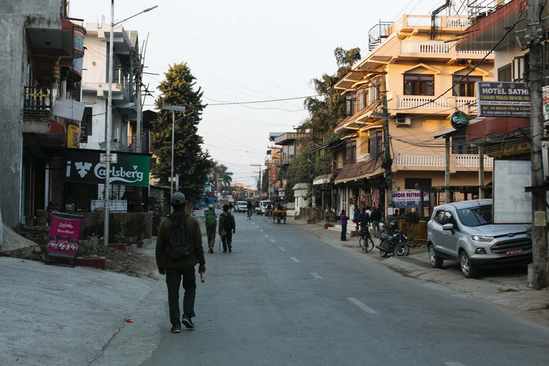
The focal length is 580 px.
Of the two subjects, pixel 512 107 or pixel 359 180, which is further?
pixel 359 180

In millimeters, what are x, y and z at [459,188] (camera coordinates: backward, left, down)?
(-24156, -7721, 216)

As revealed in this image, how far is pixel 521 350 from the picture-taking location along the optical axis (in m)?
7.29

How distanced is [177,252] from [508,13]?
15130mm

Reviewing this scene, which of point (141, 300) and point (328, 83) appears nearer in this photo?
point (141, 300)

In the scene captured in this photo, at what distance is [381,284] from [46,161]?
704 inches

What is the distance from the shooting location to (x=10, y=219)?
59.7ft

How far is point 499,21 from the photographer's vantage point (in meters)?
19.2

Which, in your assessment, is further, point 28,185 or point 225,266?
point 28,185

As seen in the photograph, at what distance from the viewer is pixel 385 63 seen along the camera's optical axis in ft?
125

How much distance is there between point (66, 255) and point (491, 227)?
35.9 feet

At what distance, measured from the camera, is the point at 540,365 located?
6.46 meters

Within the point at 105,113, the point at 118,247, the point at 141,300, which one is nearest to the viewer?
the point at 141,300

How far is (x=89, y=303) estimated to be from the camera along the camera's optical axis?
10.5 metres

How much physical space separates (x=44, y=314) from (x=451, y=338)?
19.4 feet

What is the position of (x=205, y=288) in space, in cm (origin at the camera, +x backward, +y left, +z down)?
(-1320, 158, 241)

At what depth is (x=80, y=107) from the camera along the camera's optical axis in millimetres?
21359

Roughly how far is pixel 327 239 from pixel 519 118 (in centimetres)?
1795

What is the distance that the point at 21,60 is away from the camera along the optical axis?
18609 mm

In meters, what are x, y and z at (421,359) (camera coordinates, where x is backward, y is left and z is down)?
(-6.62, -1.68, 2.02)

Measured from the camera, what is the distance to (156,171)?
185 feet

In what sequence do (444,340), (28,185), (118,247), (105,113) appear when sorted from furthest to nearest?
(105,113) > (28,185) > (118,247) > (444,340)

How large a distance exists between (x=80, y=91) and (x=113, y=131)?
7.91 meters
